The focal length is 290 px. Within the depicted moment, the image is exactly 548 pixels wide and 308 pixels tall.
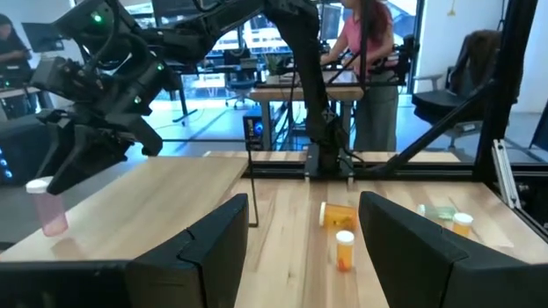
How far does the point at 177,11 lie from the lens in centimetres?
423.2

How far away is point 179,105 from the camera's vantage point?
184.99 inches

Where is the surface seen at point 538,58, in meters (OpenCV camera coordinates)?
(3.102, -1.119, 3.277)

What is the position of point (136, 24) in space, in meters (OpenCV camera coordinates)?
(-0.181, -0.171, 0.375)

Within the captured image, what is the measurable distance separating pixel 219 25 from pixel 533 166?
2.612 ft

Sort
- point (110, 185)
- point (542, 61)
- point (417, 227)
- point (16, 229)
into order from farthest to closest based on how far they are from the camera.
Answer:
point (542, 61), point (16, 229), point (110, 185), point (417, 227)

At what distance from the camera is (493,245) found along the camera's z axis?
47.6 centimetres

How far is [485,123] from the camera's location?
63.3 centimetres

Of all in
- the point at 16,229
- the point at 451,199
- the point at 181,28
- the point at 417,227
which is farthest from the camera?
the point at 16,229

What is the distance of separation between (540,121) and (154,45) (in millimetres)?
3814

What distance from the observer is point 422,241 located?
0.066 metres

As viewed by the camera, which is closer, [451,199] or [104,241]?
[104,241]

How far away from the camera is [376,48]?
6.127 ft

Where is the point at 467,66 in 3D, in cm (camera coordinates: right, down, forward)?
(164.5, -74.4, 238.3)

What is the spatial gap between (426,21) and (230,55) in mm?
2828

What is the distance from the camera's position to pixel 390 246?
0.266ft

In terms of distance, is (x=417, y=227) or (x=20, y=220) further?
(x=20, y=220)

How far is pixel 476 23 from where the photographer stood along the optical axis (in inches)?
151.38

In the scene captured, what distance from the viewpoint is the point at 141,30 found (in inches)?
14.78

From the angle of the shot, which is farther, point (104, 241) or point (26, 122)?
point (26, 122)

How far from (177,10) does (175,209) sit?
15.192ft

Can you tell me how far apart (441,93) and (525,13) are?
244.5 cm

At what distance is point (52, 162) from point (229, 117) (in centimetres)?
408.2
